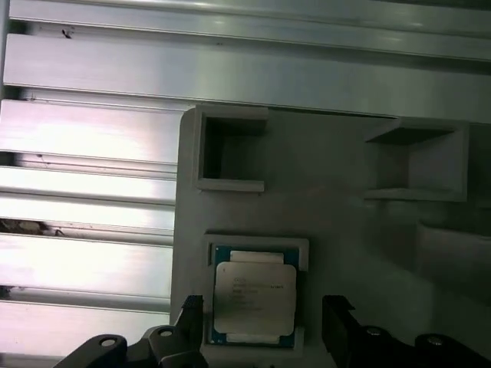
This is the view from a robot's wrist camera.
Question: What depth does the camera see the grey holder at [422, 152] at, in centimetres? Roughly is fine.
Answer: about 16 cm

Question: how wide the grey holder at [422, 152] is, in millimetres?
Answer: about 46 mm

